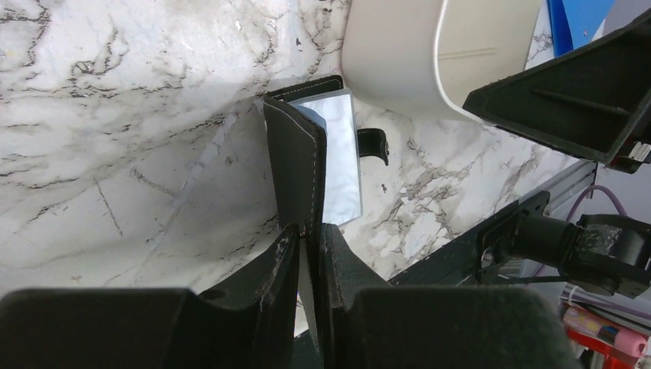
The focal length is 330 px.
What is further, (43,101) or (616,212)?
(616,212)

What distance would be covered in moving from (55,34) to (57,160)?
0.052 metres

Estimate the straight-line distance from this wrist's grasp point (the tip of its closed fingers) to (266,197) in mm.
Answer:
74

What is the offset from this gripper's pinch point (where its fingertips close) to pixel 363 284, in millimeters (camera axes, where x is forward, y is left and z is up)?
(-68, -16, -4)

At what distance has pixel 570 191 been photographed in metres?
0.598

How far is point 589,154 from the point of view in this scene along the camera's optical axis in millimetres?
171

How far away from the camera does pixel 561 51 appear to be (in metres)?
0.433

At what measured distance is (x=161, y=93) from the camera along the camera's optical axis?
16.5 centimetres

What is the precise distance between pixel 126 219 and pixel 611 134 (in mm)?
249

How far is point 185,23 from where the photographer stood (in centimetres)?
16.4

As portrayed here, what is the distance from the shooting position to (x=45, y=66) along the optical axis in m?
0.136

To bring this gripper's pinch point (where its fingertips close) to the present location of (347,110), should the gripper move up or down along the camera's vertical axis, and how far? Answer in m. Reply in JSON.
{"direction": "up", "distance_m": 0.067}

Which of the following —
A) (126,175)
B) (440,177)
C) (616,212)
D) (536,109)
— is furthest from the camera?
(616,212)

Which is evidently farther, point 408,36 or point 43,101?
point 408,36

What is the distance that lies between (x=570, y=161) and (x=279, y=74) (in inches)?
22.56

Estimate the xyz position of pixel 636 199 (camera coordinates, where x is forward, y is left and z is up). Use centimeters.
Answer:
(59.2, -55.5, -2.0)

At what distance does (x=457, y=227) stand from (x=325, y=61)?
0.249m

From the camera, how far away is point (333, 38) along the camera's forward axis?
22.0 cm

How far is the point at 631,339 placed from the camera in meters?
0.630

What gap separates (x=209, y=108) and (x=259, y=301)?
143 mm

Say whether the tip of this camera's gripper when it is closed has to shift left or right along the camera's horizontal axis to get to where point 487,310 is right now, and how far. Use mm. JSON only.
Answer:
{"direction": "right", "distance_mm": 23}

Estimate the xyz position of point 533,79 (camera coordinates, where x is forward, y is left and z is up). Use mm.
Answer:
(186, -115, 61)

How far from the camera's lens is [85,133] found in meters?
0.149

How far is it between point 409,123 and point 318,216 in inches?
7.51

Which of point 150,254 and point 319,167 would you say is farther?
point 150,254

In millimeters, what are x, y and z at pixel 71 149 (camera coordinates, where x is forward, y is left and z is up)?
(147, 115, 17)

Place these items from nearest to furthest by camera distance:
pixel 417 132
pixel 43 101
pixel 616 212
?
1. pixel 43 101
2. pixel 417 132
3. pixel 616 212
